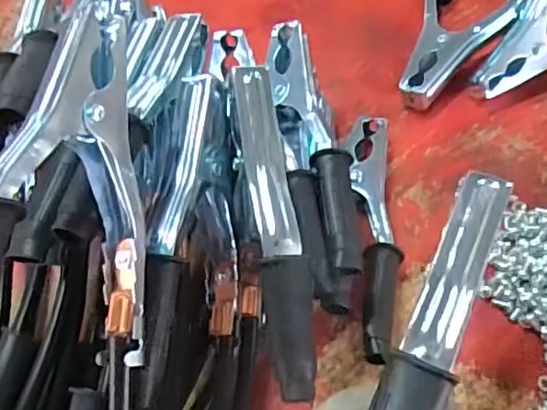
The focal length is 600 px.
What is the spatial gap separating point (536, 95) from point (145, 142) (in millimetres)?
269

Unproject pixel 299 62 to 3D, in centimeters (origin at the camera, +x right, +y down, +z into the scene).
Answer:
(1.4, -7.8, 32.8)

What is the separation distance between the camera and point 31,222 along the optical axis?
258 mm

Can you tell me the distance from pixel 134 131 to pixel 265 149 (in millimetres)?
58

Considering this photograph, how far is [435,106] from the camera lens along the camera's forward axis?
394 mm

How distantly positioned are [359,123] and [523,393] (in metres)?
0.177

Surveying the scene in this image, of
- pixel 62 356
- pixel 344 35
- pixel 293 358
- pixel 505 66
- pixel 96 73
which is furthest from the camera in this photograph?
pixel 344 35

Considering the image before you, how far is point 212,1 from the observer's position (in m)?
0.446

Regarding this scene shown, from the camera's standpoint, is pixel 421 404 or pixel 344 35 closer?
pixel 421 404

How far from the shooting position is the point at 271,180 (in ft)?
0.875

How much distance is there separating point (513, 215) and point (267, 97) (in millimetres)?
171

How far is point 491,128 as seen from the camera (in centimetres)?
38.8

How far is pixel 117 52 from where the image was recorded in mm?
230

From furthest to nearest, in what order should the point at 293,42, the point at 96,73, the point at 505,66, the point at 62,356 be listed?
the point at 505,66, the point at 293,42, the point at 62,356, the point at 96,73

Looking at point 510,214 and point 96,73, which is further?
point 510,214

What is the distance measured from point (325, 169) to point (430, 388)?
0.133 meters

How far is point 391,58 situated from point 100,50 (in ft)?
0.802

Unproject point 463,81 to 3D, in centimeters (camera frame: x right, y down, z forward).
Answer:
(12.6, -8.2, 39.6)

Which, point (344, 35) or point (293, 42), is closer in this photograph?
point (293, 42)

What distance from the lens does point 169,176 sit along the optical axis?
267mm

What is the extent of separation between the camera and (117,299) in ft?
0.752

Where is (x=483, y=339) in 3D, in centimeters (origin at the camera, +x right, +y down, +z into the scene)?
(11.3, 7.3, 32.4)

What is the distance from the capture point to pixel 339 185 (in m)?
0.295
